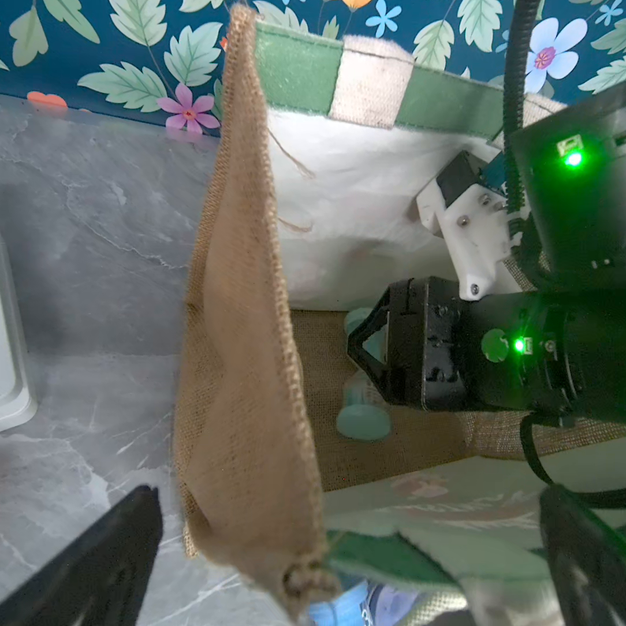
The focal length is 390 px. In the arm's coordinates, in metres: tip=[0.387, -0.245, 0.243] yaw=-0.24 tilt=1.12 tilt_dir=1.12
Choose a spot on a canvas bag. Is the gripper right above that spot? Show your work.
Canvas bag: at (346, 125)
Going straight down, the gripper lands at: (225, 547)
Offset right in the picture ≈ 0.001 m
Offset up in the picture ≈ 0.164 m
Picture right, in the arm's axes = (cos(yaw), sin(yaw)) = (cos(-0.24), sin(-0.24)) = (0.971, -0.238)
Picture up, in the arm's axes = (-sin(yaw), cos(yaw)) = (0.238, 0.971)
Move = offset right × picture right + offset up × picture up = 0.001 × (0.971, -0.238) + 0.164 × (0.238, 0.971) = (0.040, 0.159) m
Target = tip + move = (0.387, -0.245) + (0.040, 0.159) = (0.427, -0.086) m
Length of the move = √(0.040² + 0.159²) = 0.164 m
Lined up (within 0.02 m)? 0.164 ≥ 0.02, so no
